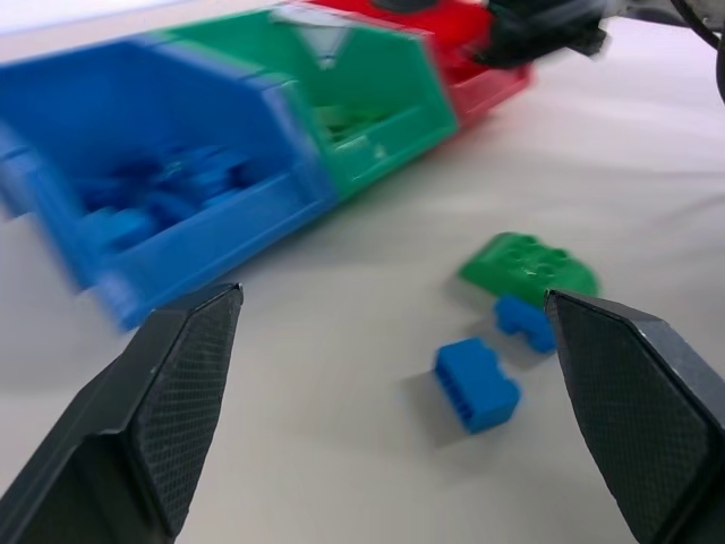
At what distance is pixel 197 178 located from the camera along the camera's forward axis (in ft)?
0.833

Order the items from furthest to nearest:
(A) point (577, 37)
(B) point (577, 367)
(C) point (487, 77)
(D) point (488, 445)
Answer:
(C) point (487, 77) > (A) point (577, 37) > (D) point (488, 445) > (B) point (577, 367)

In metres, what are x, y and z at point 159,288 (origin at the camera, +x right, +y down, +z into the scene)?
(-0.083, 0.006, 0.182)

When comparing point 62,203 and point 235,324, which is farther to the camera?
point 62,203

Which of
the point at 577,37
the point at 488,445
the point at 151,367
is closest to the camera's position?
the point at 151,367

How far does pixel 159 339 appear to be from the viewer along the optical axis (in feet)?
0.226

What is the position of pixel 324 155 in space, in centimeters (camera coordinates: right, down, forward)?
(-2.0, -6.3, 23.9)

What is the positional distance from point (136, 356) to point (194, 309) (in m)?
0.013

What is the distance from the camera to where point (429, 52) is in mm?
299

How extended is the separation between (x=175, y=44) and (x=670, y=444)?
0.305 metres

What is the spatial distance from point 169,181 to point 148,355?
0.230 meters

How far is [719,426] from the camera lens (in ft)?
0.187

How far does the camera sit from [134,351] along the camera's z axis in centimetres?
6.7

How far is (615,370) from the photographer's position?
7.6 centimetres

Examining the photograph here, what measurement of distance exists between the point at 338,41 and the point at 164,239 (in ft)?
0.760

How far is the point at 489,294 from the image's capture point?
0.740ft

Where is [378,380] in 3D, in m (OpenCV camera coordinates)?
(0.007, 0.044, 0.184)

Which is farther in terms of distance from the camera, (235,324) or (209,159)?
(209,159)

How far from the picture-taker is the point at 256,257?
0.245m

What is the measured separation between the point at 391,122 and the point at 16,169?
192mm

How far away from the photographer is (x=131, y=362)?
0.213ft

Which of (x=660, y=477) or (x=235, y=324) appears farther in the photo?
(x=235, y=324)

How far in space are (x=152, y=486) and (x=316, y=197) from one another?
18.6 centimetres
